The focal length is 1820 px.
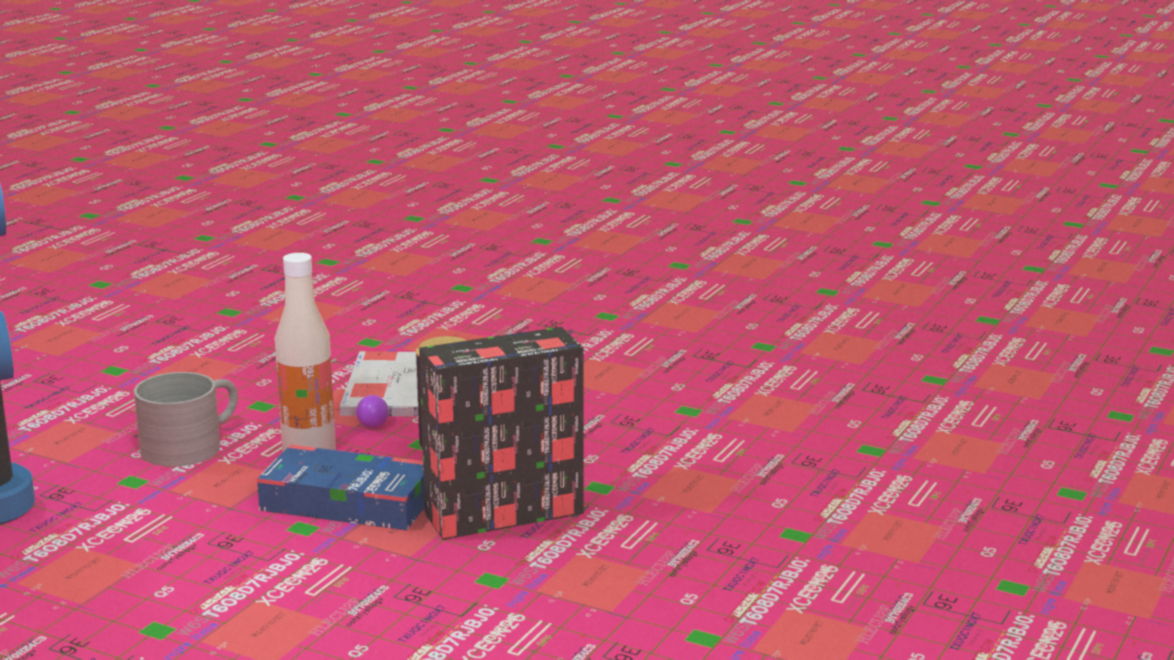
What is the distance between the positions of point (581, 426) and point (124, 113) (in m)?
1.827

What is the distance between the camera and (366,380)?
87.24 inches

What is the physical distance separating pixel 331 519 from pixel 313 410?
16.0cm

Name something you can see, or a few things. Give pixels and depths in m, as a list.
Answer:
- box (502, 431): 1.847 m
- mug (180, 417): 2.004 m

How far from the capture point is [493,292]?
2531mm

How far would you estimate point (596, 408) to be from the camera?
2.171 m

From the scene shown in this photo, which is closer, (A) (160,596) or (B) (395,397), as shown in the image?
(A) (160,596)

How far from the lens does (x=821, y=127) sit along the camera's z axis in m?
3.322

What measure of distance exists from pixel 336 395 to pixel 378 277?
41.4cm

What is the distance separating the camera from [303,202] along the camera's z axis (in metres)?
2.911

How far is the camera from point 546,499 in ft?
6.220

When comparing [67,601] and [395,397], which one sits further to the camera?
[395,397]

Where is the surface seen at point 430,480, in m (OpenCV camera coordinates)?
(-0.161, 0.155, 1.878)

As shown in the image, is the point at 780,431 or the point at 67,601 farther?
the point at 780,431

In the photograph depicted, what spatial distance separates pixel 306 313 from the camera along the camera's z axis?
6.518 feet

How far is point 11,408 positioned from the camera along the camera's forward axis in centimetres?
216.9

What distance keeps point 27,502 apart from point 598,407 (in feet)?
2.165

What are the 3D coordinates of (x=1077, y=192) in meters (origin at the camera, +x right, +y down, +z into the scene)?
(0.796, -0.223, 2.959)
